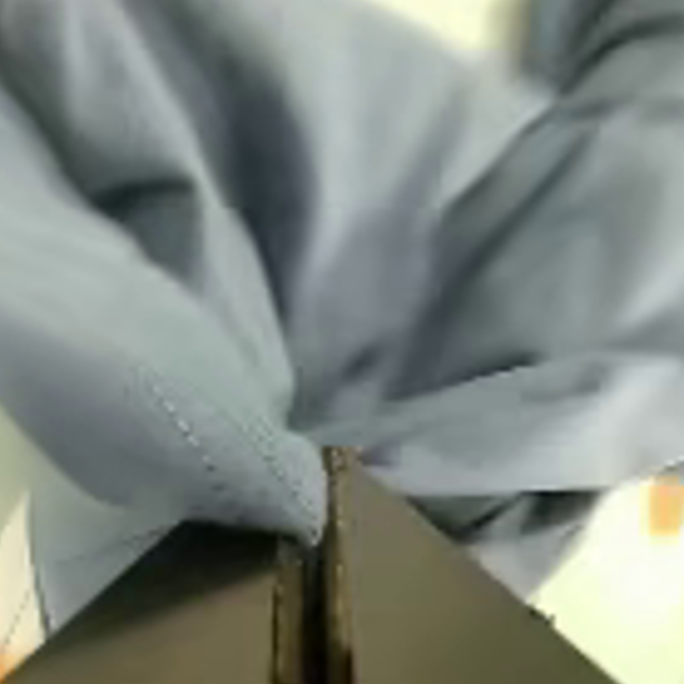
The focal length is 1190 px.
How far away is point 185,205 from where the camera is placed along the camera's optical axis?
1.011 ft

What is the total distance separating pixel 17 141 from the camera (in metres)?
0.280

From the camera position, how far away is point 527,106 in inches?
15.36

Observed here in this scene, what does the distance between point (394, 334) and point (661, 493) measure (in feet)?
0.590

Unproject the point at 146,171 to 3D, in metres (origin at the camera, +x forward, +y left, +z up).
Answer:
(0.299, 0.049, 0.043)

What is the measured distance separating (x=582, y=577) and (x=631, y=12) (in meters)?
0.213

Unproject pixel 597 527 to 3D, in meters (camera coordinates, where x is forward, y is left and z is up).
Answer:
(0.466, -0.099, -0.072)

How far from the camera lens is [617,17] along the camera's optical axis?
408mm

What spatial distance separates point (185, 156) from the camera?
305 millimetres

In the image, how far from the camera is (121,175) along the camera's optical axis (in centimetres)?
29.6

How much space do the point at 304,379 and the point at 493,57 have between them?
0.121m

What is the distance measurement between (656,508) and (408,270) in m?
0.185

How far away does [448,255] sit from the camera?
379mm

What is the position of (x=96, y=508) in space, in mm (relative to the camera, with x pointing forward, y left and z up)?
(308, 63, -43)

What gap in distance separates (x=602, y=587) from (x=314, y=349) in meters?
0.193

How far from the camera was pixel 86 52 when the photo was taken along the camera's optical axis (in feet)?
0.918

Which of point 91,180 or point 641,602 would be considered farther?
point 641,602

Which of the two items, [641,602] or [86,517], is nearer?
[86,517]

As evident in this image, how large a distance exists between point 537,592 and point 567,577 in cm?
1.8

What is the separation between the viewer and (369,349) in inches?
14.35
